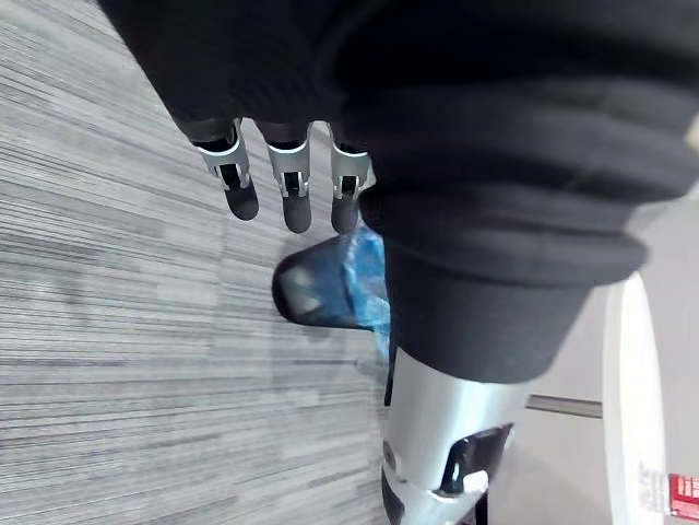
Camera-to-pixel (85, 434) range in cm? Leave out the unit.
46.7
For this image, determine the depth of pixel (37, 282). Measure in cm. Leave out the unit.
44.6
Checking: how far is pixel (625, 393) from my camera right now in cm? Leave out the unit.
47.3
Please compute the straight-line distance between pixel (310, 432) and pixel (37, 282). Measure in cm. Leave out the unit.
55.9
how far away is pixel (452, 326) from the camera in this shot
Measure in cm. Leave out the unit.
6.8
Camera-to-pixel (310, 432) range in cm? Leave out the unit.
73.9
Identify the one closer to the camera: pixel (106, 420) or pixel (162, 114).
pixel (106, 420)
